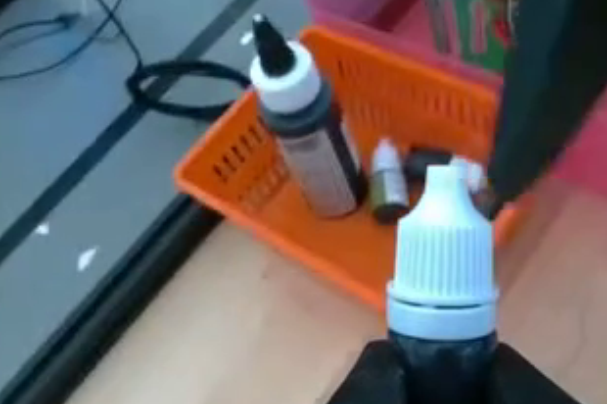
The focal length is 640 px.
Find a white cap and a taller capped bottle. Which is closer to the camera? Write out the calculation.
White cap: at (443, 320), depth ≈ 9.2 cm
Taller capped bottle: at (302, 128), depth ≈ 27.4 cm
Compare the depths: 9.2 < 27.4
Answer: white cap
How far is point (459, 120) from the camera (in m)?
0.309
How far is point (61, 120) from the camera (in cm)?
170.6
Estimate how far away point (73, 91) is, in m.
1.752
